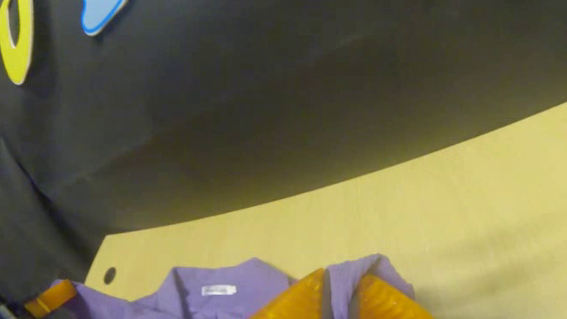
Between the spot at pixel (347, 131) and the spot at pixel (227, 299), how far is it, in millimetres?

about 271 millimeters

Quick one: depth of the spot at pixel (248, 3), in millimetres?

about 209 millimeters

Please determine whether the spot at pixel (197, 85) is closer to the camera than the spot at pixel (107, 190). Yes or no?

yes

What is the depth value of the spot at pixel (286, 107), in millimetres?

about 282 millimeters

What depth does the camera see the spot at pixel (347, 131) at, in millimetres?

about 292 millimeters

If I'm looking through this camera, how far away is the spot at pixel (227, 299), in millimetres?

about 293 millimeters

I want to know how far the spot at pixel (172, 283) is from the camera. In millimetres, please.

about 329 millimeters

